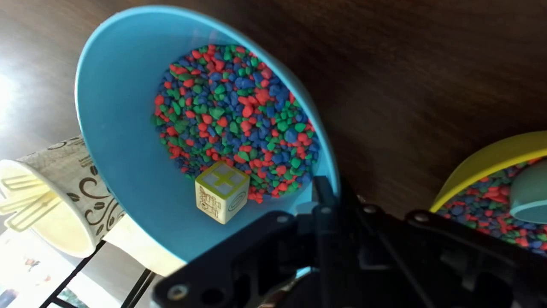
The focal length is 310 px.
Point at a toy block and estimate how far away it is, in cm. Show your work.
Position in the image: (222, 192)
Endpoints: (205, 213), (235, 169)
Size in the image = √((235 - 205)² + (213 - 169)²) = 53 px
Physical size ≈ 4.3 cm
Distance = focal length · physical size / size in the image = 310 · 4.3 / 53 = 25.2 cm
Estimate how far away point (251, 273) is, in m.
0.10
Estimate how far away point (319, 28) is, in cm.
21.9
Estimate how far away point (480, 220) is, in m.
0.23
